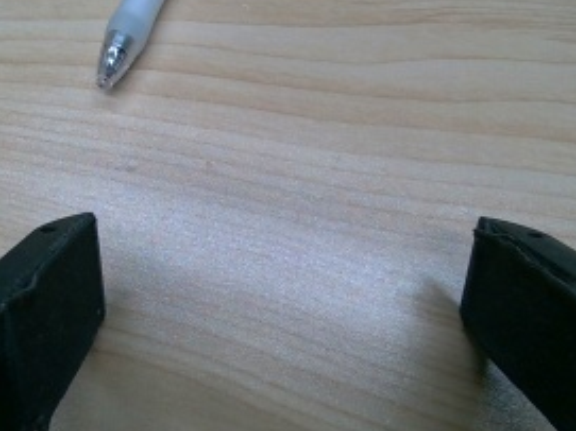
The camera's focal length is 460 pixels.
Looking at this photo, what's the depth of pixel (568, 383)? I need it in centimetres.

6.9

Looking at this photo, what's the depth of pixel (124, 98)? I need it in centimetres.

12.6

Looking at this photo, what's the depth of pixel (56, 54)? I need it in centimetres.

13.2

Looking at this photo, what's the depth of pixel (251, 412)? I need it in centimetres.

9.1

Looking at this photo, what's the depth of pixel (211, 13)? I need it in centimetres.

14.5

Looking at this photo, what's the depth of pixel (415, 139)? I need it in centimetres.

12.8

